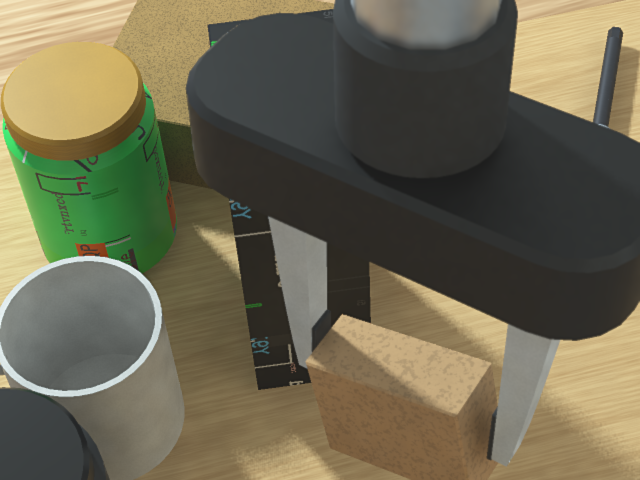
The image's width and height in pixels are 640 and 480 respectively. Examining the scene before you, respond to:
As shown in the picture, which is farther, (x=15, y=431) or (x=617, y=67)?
(x=617, y=67)

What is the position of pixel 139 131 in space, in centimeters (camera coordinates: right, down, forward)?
(-9.0, -5.4, 68.1)

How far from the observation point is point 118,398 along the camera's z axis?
0.619m

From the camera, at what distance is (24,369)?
672mm

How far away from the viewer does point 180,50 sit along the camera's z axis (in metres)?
0.784

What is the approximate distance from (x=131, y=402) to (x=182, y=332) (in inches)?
4.15

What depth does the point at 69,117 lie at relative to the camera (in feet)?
2.183

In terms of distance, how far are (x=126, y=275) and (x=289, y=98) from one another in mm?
262

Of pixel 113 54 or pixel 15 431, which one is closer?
pixel 15 431

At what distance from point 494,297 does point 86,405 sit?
0.281m

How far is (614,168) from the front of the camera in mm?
388

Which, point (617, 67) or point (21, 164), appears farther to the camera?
point (617, 67)

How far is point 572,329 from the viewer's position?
1.260ft

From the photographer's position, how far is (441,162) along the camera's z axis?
0.379 m

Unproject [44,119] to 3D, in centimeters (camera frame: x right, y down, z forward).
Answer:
(-13.5, -5.9, 66.5)

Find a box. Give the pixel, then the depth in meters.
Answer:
[404, 402], 0.481 meters

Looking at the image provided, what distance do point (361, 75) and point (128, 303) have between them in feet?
1.101

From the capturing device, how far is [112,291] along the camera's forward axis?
0.670m
